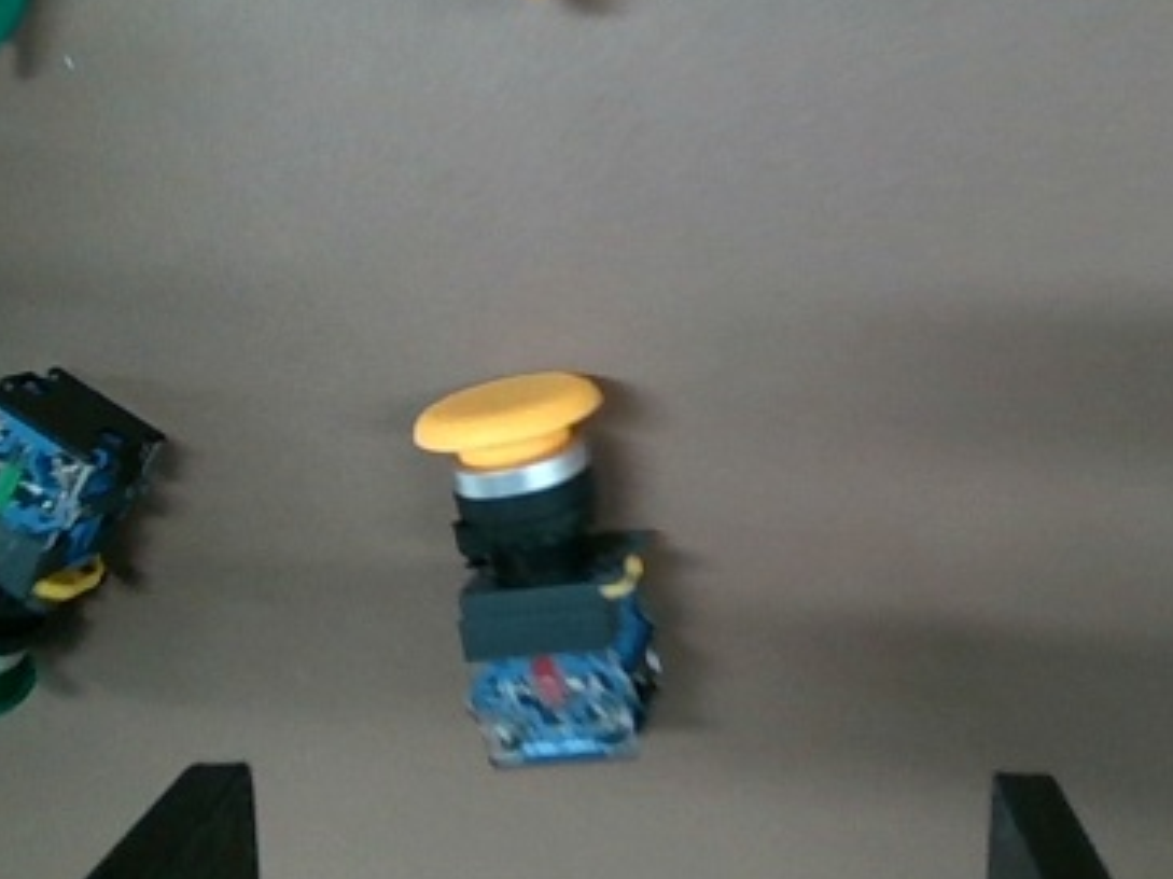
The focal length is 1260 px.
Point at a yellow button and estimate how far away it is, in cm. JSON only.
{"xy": [508, 421], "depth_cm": 25.0}
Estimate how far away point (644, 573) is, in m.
0.284
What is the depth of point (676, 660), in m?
0.287
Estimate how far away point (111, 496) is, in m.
0.285
